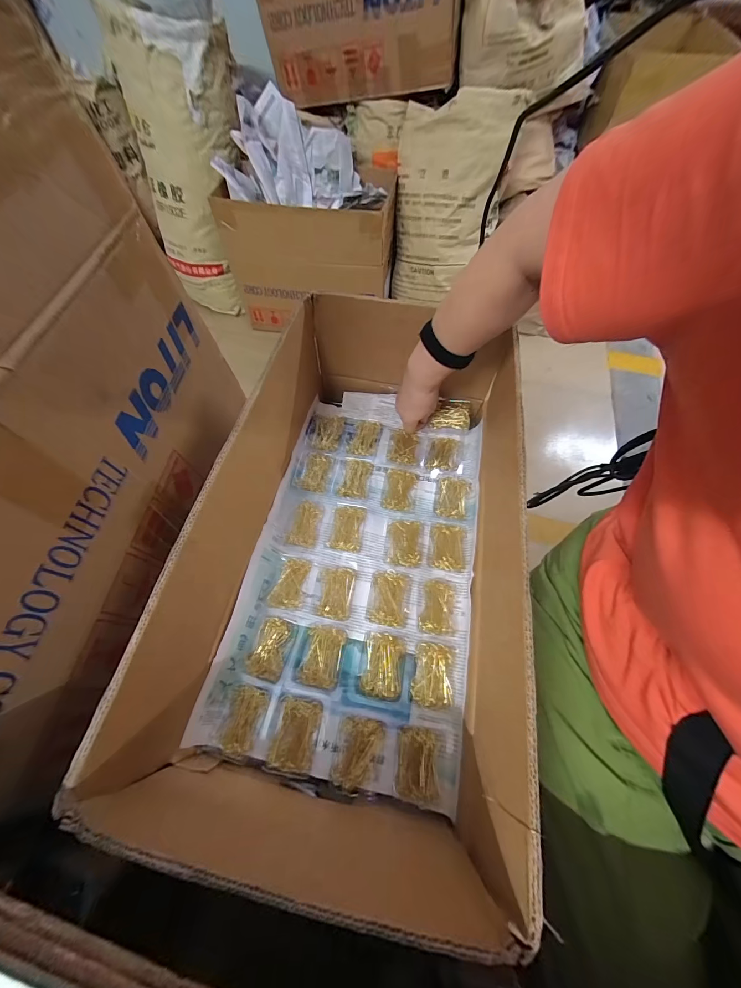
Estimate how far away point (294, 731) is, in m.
0.390
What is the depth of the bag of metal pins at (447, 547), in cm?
51.1
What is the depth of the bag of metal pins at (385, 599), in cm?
47.5
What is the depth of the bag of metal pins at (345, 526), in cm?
52.7
